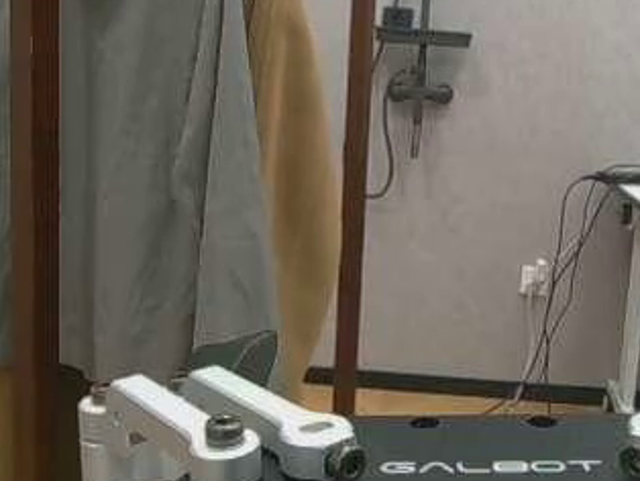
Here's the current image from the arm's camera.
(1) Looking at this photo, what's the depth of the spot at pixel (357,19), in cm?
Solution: 151.0 cm.
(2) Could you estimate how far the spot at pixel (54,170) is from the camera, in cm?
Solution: 94.3 cm.
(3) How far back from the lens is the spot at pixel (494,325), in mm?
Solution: 2516 mm.
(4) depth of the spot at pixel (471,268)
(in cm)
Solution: 248.8 cm.
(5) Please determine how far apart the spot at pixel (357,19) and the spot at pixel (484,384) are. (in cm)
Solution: 143.9 cm.
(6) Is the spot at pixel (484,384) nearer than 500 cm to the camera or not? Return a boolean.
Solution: True
